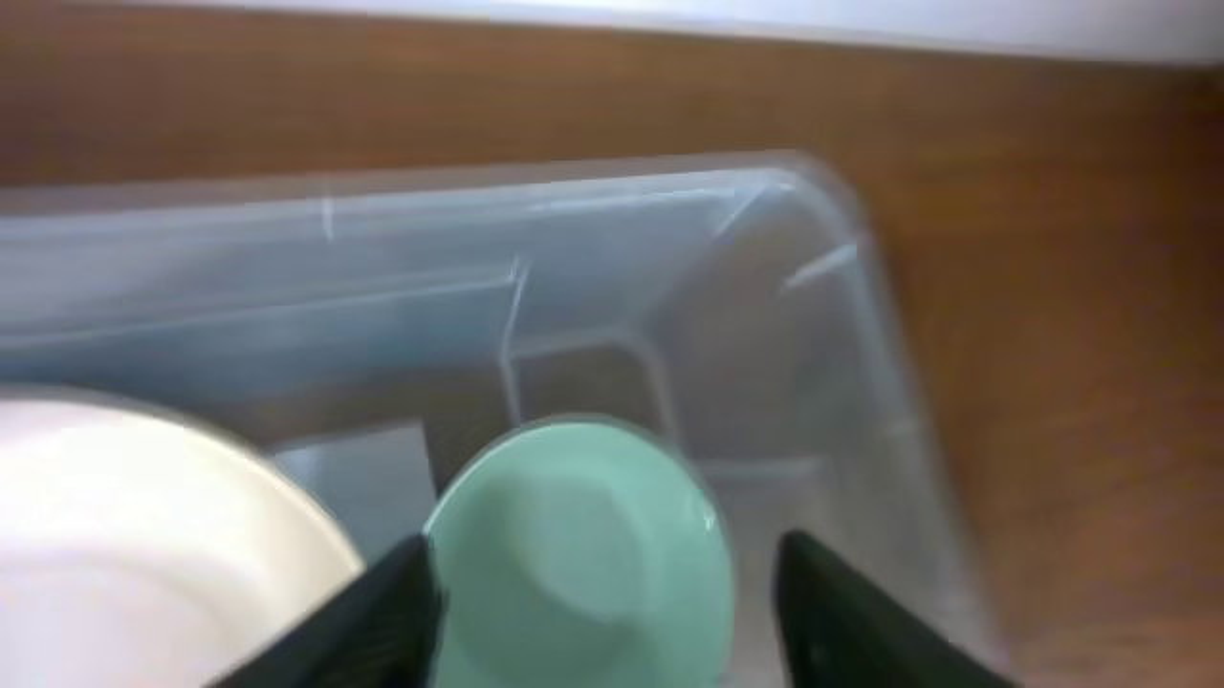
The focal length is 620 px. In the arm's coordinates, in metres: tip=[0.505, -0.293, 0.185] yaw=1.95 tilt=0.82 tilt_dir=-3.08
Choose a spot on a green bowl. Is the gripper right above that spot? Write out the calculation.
Green bowl: pixel (576, 532)
Spot straight below the gripper: (482, 552)
Error right in the image ≈ 0.037 m
Error up in the image ≈ 0.008 m
Image right, in the arm's axes = (cos(yaw), sin(yaw)) = (cos(1.95), sin(1.95)) = (-0.370, 0.929)
Image up, in the arm's axes = (-sin(yaw), cos(yaw)) = (-0.929, -0.370)
Move = error right × image right + error up × image up = 0.037 × (-0.370, 0.929) + 0.008 × (-0.929, -0.370) = (-0.021, 0.031) m
Goal = tip + move = (0.505, -0.293) + (-0.021, 0.031) = (0.484, -0.262) m
Length of the move = √((-0.021)² + 0.031²) = 0.037 m
Lined up (within 0.02 m)? 0.037 ≥ 0.02, so no
